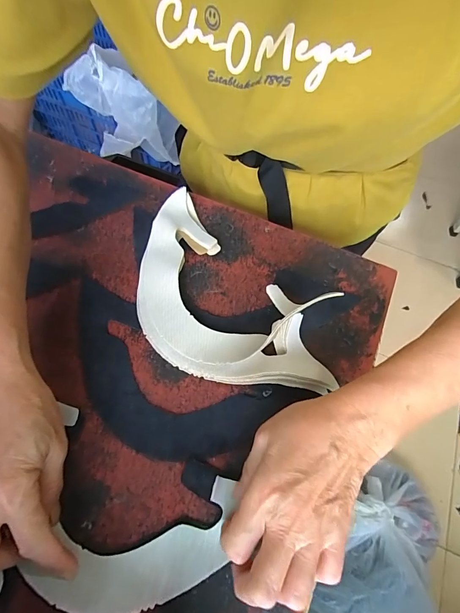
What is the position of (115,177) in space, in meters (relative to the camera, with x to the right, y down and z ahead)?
(-0.146, -0.165, 0.429)

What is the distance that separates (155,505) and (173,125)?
1.007m

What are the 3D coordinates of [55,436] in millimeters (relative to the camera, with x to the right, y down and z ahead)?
(-125, 94, 242)

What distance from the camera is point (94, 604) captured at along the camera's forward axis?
0.770ft

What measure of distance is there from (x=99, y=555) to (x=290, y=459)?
15.9 centimetres

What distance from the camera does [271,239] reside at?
1.273ft

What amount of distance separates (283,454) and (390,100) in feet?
0.786

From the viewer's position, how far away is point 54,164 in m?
0.428

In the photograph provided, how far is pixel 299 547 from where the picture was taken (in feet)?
0.672

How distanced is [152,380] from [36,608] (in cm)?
17.2

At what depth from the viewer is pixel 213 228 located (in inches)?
15.46

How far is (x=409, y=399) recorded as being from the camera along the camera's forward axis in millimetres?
219

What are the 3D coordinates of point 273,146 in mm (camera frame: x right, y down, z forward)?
(39, -143, 299)

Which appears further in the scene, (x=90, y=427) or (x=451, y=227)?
(x=451, y=227)

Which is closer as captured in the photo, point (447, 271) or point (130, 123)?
point (130, 123)

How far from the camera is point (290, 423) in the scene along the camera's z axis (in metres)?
0.234

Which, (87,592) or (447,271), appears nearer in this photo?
(87,592)

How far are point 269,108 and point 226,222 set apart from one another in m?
0.159

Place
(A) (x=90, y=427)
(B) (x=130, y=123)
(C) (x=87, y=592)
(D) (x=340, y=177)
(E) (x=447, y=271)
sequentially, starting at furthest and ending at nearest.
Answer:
(E) (x=447, y=271)
(B) (x=130, y=123)
(D) (x=340, y=177)
(A) (x=90, y=427)
(C) (x=87, y=592)

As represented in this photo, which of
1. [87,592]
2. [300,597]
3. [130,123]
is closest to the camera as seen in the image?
[300,597]

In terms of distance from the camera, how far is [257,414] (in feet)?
0.975

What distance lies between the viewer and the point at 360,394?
0.229m

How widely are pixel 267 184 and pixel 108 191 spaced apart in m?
0.196
